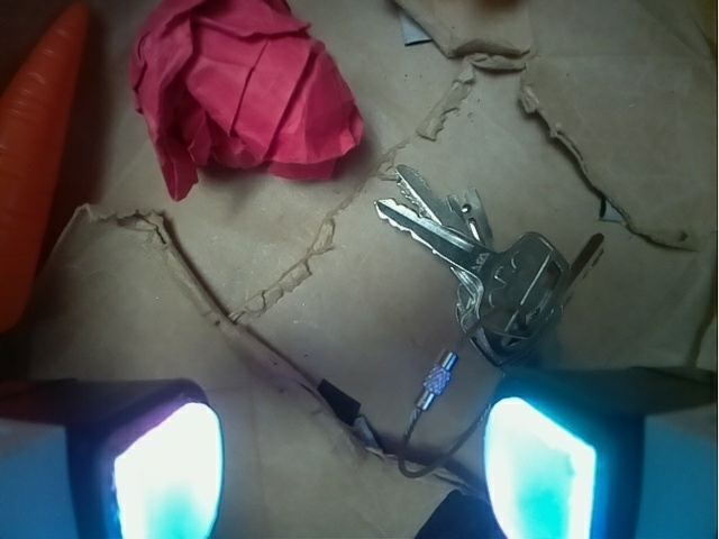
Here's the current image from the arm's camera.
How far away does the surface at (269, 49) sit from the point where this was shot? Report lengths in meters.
0.071 m
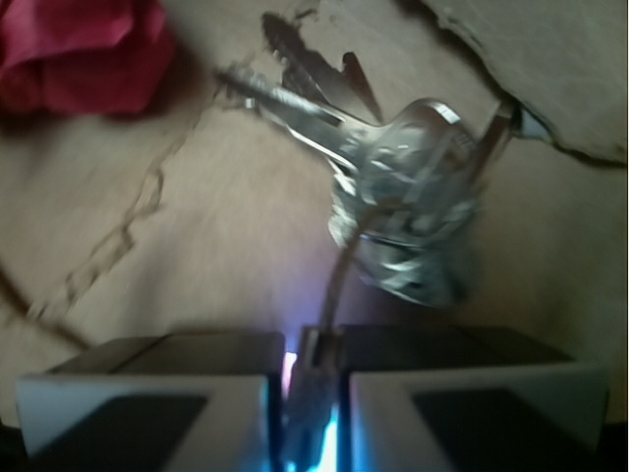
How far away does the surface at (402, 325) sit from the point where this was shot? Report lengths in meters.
0.069 m
